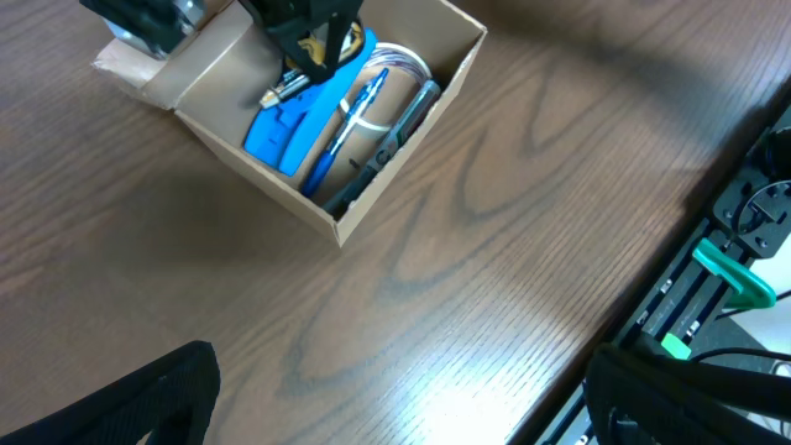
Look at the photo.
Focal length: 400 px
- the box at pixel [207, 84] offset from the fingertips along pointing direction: 22.0 cm.
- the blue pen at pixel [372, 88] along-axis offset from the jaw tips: 32.1 cm.
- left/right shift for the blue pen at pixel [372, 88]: Left: 2.4 cm.
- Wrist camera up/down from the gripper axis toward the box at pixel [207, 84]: Up.
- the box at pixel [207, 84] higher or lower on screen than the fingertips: Higher.
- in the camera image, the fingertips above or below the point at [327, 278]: Below.
